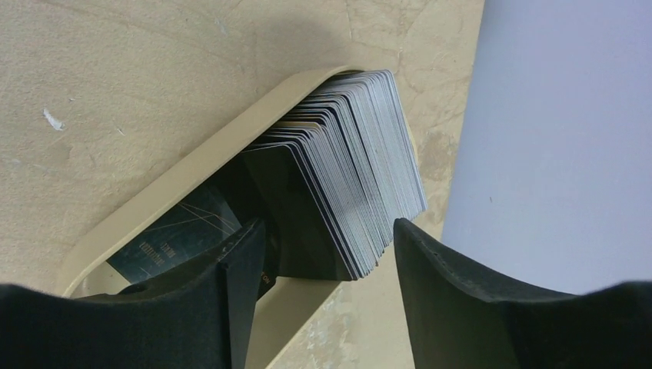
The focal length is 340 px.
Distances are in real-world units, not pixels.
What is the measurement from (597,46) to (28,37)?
1.140 feet

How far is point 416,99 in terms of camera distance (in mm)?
258

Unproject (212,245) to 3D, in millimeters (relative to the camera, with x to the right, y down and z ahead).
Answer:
(-65, 30, 180)

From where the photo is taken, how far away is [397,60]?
0.237 metres

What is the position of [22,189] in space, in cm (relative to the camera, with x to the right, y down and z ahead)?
(-12.3, 0.0, 13.1)

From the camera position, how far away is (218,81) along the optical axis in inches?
6.57

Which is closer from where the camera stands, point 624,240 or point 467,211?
point 624,240

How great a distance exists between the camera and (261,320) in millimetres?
185

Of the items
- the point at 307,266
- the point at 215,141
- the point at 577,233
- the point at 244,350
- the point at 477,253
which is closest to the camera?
the point at 244,350

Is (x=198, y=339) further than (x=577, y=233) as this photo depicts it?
No

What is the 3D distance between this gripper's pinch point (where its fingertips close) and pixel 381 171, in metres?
0.039

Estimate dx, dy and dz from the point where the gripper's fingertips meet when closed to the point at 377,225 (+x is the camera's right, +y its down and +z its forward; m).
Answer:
(0.025, 0.003, 0.021)

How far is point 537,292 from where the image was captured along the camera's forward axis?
0.066 meters

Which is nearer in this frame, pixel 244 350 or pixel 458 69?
pixel 244 350

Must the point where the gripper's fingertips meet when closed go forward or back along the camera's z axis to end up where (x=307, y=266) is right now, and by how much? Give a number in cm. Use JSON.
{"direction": "forward", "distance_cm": 2.9}

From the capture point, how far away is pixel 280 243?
180 mm

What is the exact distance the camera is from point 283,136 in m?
0.139

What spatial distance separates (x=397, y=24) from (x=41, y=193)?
22.2 cm

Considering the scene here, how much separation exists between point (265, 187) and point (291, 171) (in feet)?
0.073

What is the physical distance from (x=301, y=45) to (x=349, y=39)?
3.7 centimetres

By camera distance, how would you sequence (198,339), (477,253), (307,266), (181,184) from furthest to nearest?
(477,253)
(307,266)
(181,184)
(198,339)

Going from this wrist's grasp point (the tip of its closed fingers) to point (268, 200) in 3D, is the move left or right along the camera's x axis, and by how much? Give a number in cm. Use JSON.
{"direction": "left", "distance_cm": 2.9}

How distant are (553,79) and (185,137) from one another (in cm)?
29.0

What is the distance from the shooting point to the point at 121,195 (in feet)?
0.499

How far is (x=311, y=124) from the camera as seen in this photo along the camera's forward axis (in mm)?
140

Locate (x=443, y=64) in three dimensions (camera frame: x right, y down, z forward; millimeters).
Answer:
(90, -101, 269)

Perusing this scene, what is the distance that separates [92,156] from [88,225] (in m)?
0.031
